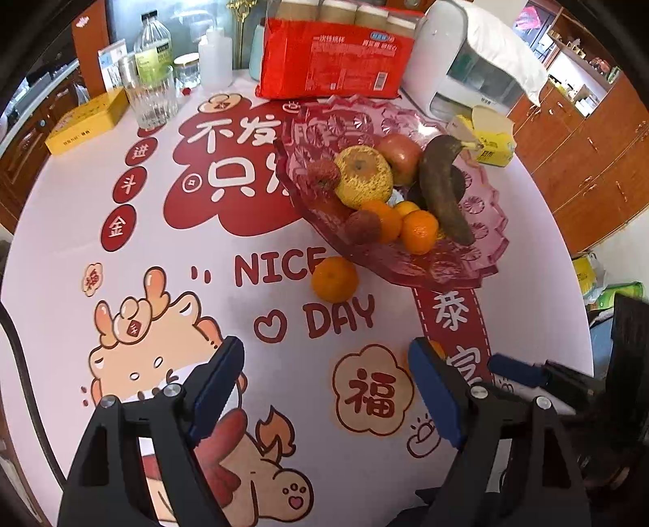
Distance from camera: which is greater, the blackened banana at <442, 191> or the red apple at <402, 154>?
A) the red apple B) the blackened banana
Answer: A) the red apple
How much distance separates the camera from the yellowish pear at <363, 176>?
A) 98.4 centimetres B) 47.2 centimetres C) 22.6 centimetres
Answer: C) 22.6 centimetres
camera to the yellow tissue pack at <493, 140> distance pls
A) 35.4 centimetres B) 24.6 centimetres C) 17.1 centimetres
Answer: A) 35.4 centimetres
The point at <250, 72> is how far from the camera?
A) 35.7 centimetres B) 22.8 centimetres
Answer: A) 35.7 centimetres
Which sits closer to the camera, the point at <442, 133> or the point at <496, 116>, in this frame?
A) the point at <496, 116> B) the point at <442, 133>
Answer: B) the point at <442, 133>
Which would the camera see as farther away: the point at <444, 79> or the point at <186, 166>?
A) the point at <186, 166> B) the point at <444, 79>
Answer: B) the point at <444, 79>
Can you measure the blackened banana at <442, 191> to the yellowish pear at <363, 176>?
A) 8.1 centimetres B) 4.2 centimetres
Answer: A) 8.1 centimetres
